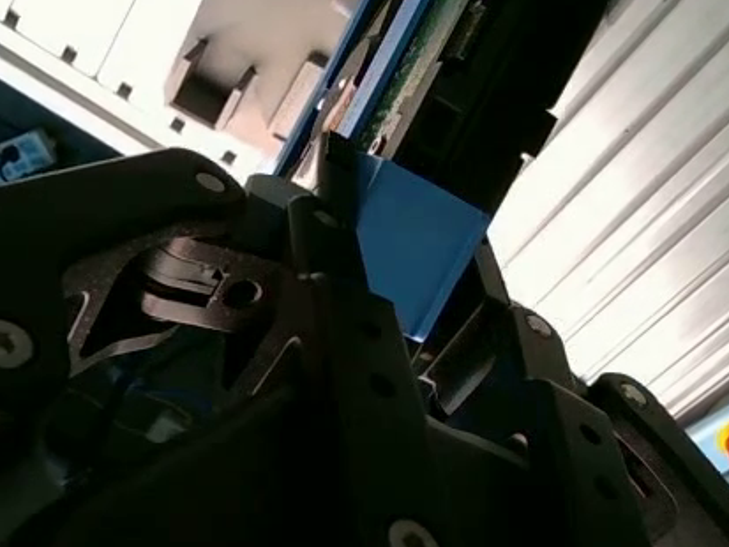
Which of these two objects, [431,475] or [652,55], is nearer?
[431,475]

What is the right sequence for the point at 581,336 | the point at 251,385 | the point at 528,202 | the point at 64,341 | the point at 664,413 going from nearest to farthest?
the point at 64,341 < the point at 251,385 < the point at 664,413 < the point at 528,202 < the point at 581,336

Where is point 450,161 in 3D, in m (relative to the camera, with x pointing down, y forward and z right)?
(-0.021, 0.134, 0.016)

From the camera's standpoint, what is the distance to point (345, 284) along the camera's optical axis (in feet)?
0.329

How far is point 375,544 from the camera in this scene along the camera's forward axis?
0.066 metres

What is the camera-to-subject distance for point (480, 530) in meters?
0.081

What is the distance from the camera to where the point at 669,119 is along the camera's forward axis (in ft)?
1.440

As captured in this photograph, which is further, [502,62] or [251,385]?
[502,62]

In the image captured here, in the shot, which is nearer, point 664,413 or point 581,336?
point 664,413

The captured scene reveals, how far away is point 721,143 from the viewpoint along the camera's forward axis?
0.446 metres

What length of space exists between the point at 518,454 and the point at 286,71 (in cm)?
36.4

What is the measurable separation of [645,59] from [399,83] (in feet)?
1.044

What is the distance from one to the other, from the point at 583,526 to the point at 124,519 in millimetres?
51

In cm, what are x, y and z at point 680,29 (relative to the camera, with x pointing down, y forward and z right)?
(-14.3, 41.0, 18.5)

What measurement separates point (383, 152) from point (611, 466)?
2.86 inches

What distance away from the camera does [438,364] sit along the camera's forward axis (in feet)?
0.439

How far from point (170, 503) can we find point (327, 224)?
5.9 centimetres

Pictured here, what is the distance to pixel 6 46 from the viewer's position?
1.404 ft

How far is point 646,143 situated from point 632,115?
2.2cm

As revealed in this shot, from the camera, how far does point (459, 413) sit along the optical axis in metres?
0.126

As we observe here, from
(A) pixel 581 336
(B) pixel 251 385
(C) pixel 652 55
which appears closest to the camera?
(B) pixel 251 385

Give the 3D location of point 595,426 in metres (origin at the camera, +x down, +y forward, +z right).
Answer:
(0.021, 0.100, 0.033)

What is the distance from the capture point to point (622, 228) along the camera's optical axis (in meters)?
0.481
